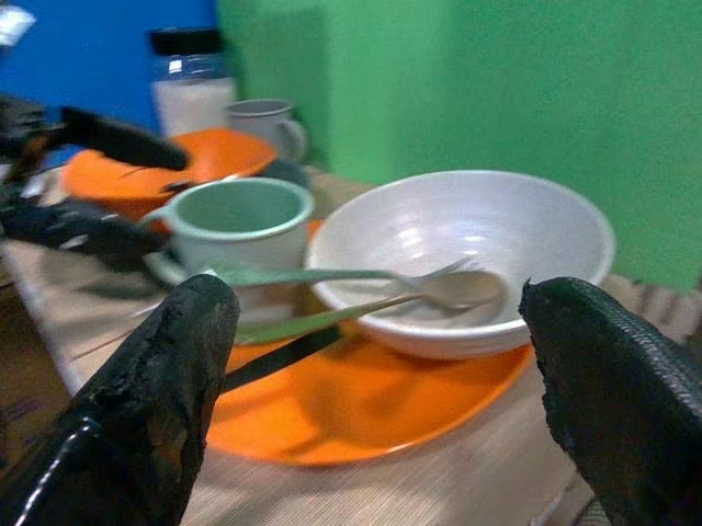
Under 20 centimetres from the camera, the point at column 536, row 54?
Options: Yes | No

No

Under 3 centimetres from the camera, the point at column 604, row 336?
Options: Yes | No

No

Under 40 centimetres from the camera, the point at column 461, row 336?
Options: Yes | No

Yes

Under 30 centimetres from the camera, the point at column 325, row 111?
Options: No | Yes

No

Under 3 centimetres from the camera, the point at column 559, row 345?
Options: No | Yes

No

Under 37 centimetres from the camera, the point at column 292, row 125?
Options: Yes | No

No

